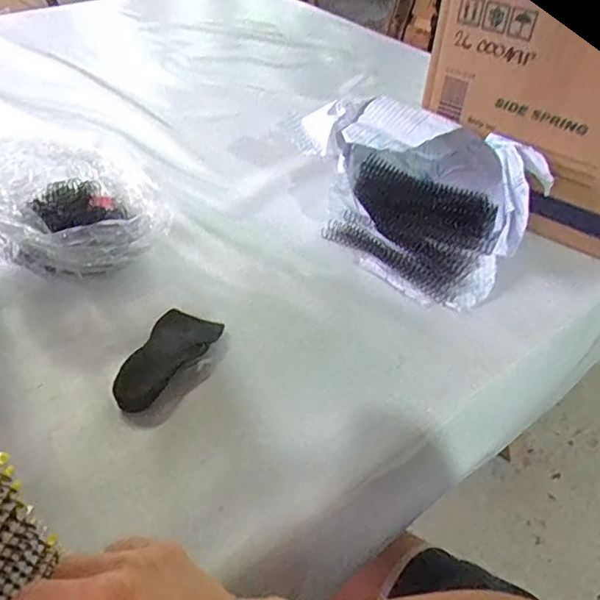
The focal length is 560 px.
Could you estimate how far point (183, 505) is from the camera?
1.331 feet

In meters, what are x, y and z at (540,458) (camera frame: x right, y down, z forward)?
(0.571, 0.375, 1.334)

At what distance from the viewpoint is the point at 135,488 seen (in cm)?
41.6

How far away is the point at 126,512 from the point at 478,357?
328mm

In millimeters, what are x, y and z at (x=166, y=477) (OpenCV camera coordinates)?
(-100, 133, 423)

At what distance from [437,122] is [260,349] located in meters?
0.331

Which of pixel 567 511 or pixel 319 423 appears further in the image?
pixel 567 511

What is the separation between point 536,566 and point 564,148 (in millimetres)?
926

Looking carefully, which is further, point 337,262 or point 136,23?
point 136,23

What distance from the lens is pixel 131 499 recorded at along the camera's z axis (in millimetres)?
409

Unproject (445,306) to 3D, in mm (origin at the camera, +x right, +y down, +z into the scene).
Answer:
(145, 7, 558)

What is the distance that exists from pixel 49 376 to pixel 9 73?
659mm

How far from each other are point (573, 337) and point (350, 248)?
24.8 cm

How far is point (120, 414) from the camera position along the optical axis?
0.462 metres

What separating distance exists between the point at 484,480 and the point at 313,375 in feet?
3.085

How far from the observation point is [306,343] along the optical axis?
1.693 ft

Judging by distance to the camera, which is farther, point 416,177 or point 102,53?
point 102,53

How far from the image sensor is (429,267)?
1.931 ft

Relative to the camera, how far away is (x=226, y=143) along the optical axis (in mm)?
806

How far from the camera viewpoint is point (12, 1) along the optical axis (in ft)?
6.520

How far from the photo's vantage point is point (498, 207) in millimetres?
590

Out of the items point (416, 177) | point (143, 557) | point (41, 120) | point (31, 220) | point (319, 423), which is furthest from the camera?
point (41, 120)

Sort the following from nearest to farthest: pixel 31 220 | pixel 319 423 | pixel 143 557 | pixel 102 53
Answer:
pixel 143 557 < pixel 319 423 < pixel 31 220 < pixel 102 53
